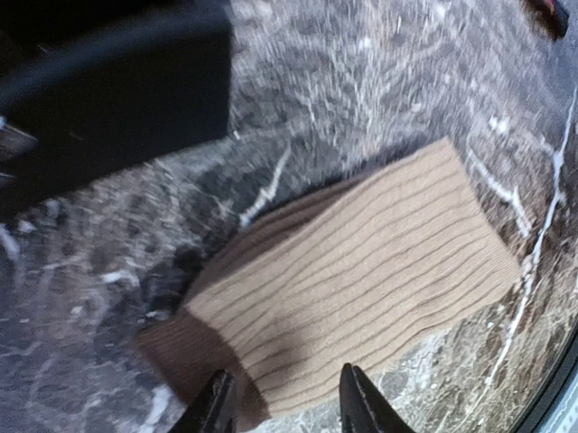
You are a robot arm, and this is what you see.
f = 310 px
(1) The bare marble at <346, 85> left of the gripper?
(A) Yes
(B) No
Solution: B
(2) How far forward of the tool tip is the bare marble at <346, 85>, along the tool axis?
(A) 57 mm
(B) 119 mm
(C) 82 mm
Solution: C
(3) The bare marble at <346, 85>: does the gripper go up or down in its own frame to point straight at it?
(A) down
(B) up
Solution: B
